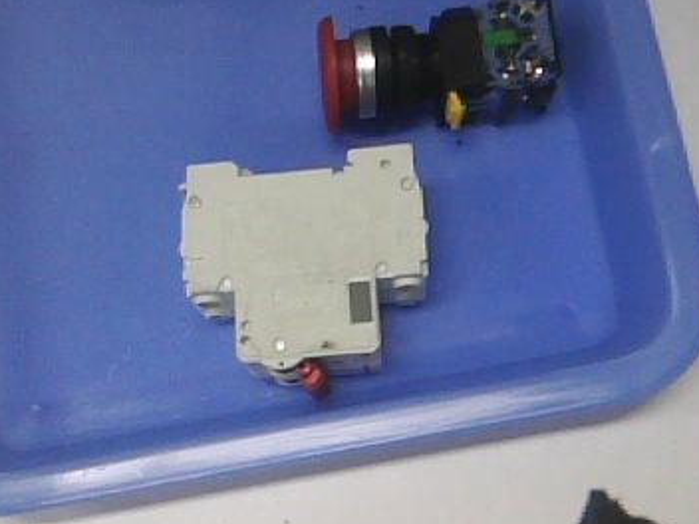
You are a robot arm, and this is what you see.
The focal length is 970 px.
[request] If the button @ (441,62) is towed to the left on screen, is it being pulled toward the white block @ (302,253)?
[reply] yes
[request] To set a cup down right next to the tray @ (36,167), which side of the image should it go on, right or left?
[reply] left
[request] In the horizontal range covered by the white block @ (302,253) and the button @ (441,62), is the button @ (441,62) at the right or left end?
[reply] right
